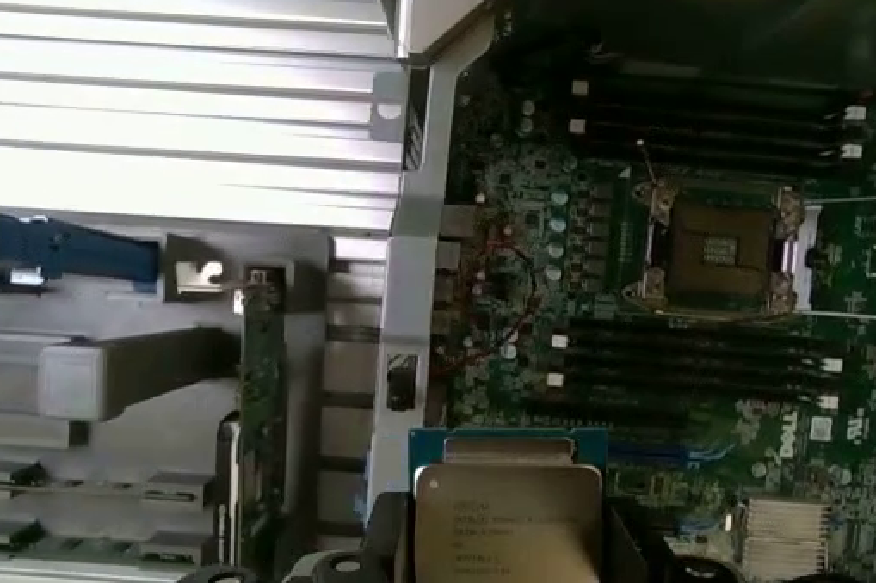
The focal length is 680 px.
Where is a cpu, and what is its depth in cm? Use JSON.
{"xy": [510, 540], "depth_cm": 13.5}
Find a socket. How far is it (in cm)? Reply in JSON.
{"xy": [718, 251], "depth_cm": 37.6}
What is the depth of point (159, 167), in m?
0.40
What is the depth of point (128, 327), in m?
0.40
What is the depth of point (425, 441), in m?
0.15
